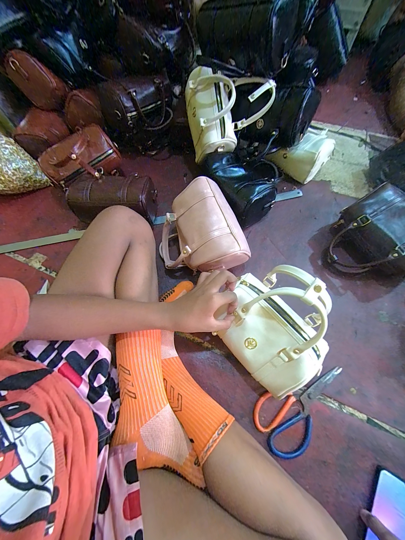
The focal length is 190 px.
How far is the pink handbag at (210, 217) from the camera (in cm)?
49.2
